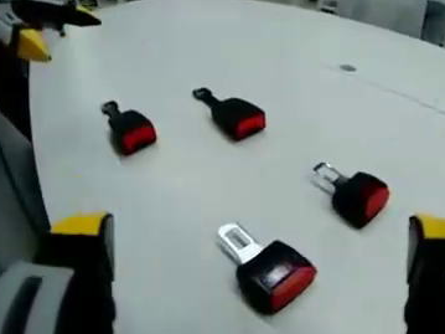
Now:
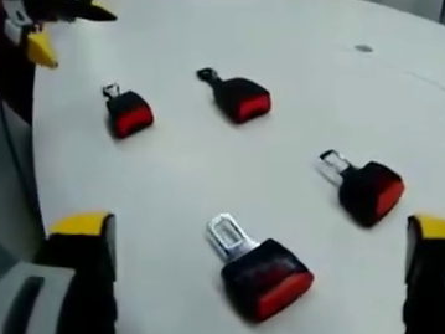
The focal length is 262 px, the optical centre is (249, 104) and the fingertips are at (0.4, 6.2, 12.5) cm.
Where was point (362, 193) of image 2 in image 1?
[353, 199]
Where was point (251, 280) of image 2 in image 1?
[263, 277]
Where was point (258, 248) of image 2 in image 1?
[266, 249]
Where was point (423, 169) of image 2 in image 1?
[405, 177]
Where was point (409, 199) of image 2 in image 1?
[394, 204]
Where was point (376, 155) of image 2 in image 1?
[362, 166]
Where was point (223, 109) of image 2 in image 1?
[221, 127]
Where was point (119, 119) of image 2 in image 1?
[124, 137]
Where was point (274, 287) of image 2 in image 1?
[284, 281]
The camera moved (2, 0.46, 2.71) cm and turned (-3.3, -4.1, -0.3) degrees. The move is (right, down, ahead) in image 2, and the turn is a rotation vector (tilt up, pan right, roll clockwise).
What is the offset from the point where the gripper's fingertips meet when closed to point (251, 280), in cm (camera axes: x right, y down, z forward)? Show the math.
Match in image 1: (263, 277)
Lens distortion: too large to triangulate
Depth by eye ~ 13.6 cm
Right of the camera ~ 0.1 cm
Down from the camera ~ 11.0 cm
From the fingertips = (right, down, depth) - fingertips = (0.1, 11.0, 13.6) - (0.4, 6.2, 12.5) = (-0.3, 4.8, 1.1) cm
Between the fingers? no
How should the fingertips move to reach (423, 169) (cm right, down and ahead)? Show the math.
Match in image 1: (405, 177)
Lens distortion: too large to triangulate
Depth by eye ~ 24.0 cm
Right of the camera ~ 19.5 cm
Down from the camera ~ 7.3 cm
From the fingertips = (right, down, depth) - fingertips = (19.5, 7.3, 24.0) - (0.4, 6.2, 12.5) = (19.1, 1.1, 11.5) cm
Between the fingers? no
